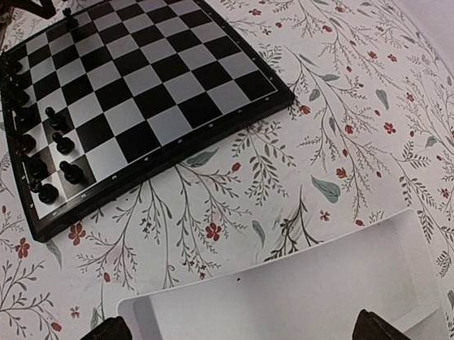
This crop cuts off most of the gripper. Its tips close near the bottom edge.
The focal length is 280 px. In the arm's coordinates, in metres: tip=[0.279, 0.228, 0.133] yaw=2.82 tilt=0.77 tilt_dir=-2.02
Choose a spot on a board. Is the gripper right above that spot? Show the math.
Board: at (138, 89)
Spot straight below the gripper: (221, 306)
Error right in the picture ≈ -0.083 m
Error up in the picture ≈ 0.196 m
Picture right, in the arm's axes = (cos(yaw), sin(yaw)) = (cos(2.82), sin(2.82)) = (-0.949, 0.316)
Picture up, in the arm's axes = (-sin(yaw), cos(yaw)) = (-0.316, -0.949)
Move = error right * picture right + error up * picture up = -0.083 * (-0.949, 0.316) + 0.196 * (-0.316, -0.949) = (0.017, -0.212) m
Goal = tip + move = (0.279, 0.228) + (0.017, -0.212) = (0.296, 0.016) m
Distance to move = sqrt(0.017^2 + (-0.212)^2) = 0.213 m
Lined up (within 0.02 m)? 0.213 >= 0.02, so no
